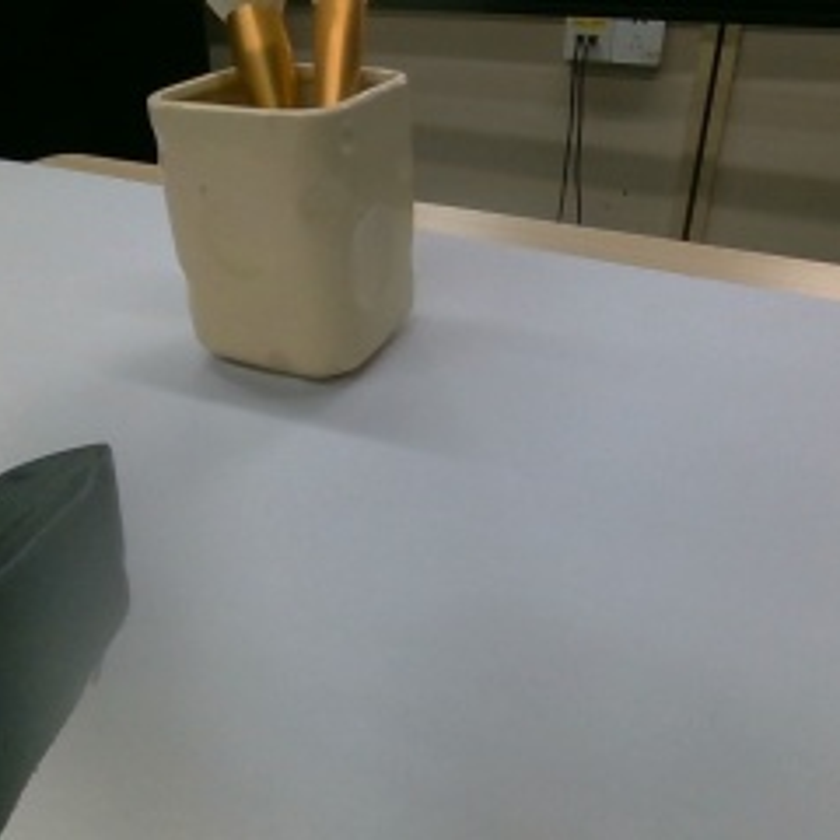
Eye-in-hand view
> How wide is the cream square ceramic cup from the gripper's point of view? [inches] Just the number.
4
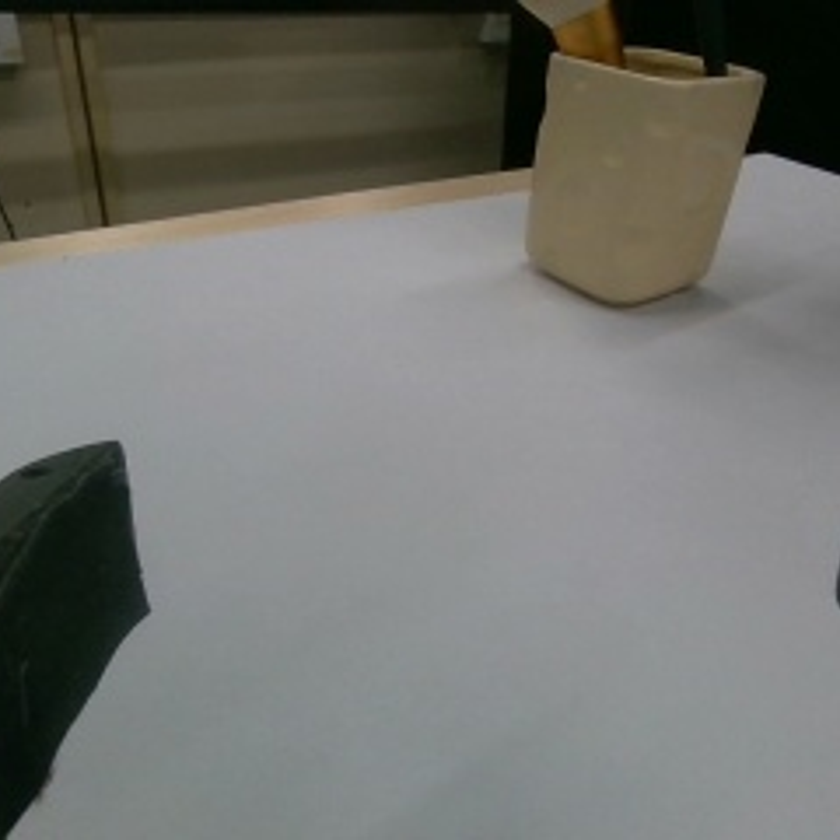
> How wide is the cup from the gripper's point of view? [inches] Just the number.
4
